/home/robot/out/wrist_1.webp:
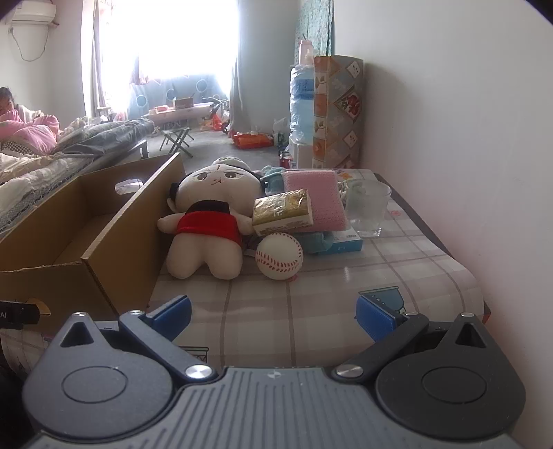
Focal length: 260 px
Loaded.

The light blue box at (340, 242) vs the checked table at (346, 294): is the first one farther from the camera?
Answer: yes
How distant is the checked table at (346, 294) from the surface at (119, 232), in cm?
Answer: 26.4cm
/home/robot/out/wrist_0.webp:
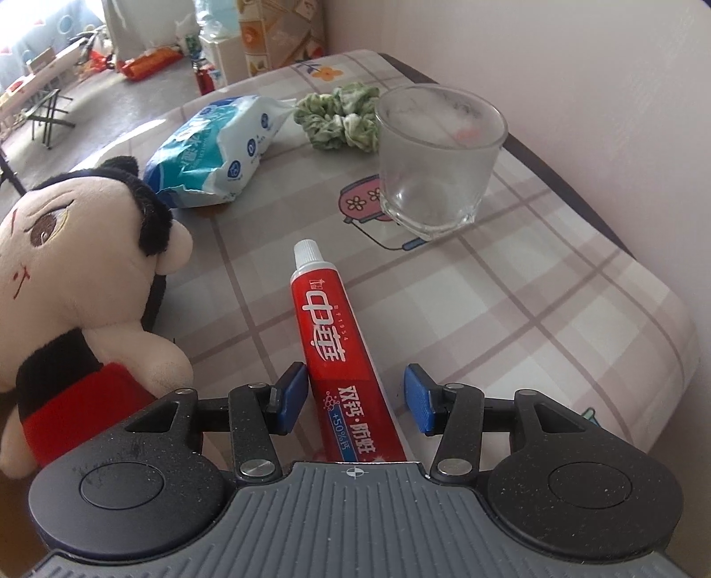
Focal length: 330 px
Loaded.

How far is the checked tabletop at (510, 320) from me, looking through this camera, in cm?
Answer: 17.5cm
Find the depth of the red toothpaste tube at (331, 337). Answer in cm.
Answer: 14.0cm
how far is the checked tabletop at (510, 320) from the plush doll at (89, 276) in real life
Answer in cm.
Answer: 21.3cm
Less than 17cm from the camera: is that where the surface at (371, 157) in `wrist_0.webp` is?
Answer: no
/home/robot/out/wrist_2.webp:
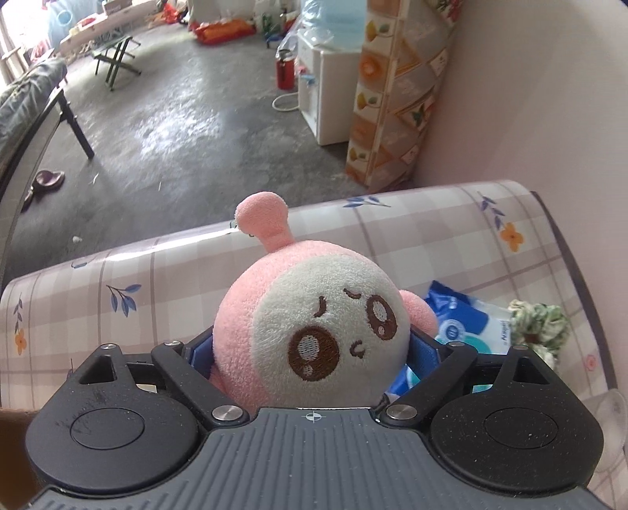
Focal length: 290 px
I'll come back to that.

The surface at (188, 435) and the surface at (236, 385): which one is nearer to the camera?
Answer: the surface at (188, 435)
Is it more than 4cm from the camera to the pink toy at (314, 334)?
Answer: yes
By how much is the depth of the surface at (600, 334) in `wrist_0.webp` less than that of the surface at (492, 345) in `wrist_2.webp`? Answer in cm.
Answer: 3.0cm
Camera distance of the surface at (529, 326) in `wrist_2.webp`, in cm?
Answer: 21.9cm
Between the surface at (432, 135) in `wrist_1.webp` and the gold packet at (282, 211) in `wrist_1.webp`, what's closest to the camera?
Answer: the gold packet at (282, 211) in `wrist_1.webp`
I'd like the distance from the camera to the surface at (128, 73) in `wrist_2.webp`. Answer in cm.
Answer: 139.8cm
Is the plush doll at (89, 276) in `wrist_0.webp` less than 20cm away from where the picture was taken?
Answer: yes
